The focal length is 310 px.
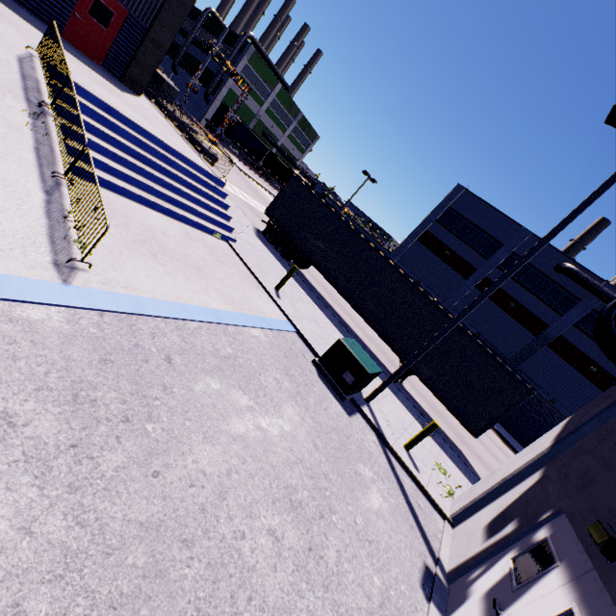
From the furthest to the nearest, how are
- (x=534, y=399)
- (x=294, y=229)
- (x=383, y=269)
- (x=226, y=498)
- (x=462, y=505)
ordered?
(x=534, y=399) > (x=294, y=229) > (x=383, y=269) > (x=462, y=505) > (x=226, y=498)

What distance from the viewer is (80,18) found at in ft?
39.8

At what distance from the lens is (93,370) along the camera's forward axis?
4062 millimetres

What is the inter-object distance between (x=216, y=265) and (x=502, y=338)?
2969 centimetres

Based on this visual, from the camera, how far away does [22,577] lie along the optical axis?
2.34 m

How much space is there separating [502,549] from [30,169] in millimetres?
10856

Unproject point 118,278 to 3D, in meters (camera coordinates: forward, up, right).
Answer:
(5.80, 0.55, -3.56)

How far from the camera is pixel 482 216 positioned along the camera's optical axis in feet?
104

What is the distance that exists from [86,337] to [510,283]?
34.3 metres

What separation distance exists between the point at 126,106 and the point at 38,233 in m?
8.51

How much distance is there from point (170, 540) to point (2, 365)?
8.57 ft

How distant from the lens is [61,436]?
3.22m

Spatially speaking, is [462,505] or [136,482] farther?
[462,505]

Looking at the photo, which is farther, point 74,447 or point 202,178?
point 202,178

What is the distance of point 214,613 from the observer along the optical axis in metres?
2.99

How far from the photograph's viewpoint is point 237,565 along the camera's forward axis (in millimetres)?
3473

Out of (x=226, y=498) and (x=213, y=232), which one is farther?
(x=213, y=232)

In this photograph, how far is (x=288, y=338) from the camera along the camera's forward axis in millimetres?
9430

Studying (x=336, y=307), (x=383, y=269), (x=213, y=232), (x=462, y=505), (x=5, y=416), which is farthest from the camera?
(x=336, y=307)

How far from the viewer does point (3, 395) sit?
10.3 ft

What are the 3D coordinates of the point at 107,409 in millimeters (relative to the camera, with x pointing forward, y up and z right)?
(3785, -1248, -2466)

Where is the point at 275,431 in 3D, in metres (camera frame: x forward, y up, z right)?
(5.69, -2.29, -0.60)

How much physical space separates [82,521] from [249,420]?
281cm
